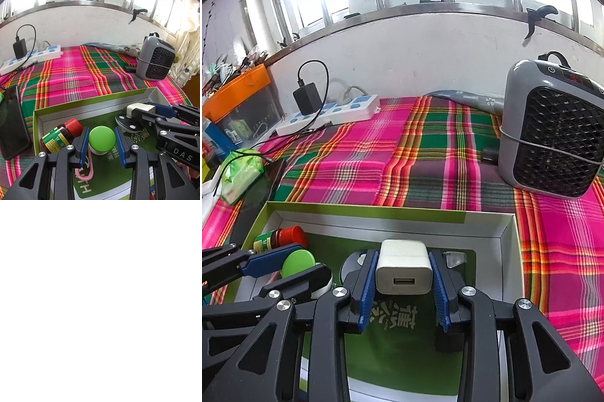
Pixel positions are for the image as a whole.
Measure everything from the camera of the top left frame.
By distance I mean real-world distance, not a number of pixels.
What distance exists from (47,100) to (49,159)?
0.418 feet

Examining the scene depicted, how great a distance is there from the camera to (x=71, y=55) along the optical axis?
28.7cm

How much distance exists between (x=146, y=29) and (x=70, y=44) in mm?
395

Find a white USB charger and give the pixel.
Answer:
(138, 106)

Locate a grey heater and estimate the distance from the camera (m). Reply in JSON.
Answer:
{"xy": [155, 61], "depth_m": 0.194}

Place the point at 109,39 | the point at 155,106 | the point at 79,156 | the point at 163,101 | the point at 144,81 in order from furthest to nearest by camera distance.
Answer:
1. the point at 109,39
2. the point at 144,81
3. the point at 163,101
4. the point at 155,106
5. the point at 79,156

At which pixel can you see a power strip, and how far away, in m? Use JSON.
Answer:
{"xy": [32, 58], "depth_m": 0.226}

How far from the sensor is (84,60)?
0.271 m

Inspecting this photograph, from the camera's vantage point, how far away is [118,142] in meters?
0.092

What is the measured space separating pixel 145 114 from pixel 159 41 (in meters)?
0.184

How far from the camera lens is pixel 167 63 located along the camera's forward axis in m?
0.199

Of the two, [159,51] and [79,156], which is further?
[159,51]

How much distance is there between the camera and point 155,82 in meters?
0.262

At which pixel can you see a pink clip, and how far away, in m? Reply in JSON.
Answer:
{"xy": [86, 170], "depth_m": 0.098}

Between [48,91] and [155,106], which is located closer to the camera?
[155,106]

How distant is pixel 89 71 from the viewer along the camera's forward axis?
0.238 m

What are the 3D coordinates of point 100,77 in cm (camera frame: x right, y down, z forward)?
(0.0, -5.3, 21.7)

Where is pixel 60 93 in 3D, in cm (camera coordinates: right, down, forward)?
(-7.8, -1.4, 17.6)

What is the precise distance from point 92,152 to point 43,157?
74 mm

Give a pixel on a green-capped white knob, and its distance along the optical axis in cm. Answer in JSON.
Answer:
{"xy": [101, 138], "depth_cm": 10.3}

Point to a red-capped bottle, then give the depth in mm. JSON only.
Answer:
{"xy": [60, 136], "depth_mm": 96}

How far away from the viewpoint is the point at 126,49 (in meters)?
0.326

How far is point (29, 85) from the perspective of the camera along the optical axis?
17.5cm
